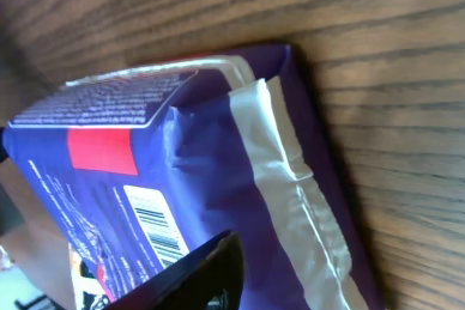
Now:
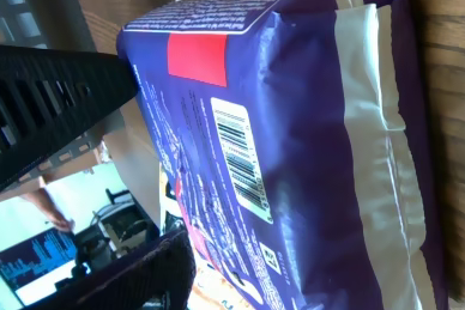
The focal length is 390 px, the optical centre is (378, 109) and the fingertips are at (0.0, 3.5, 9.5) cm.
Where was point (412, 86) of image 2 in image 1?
[312, 133]
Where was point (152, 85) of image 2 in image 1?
[56, 178]
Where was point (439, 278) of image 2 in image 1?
[372, 295]
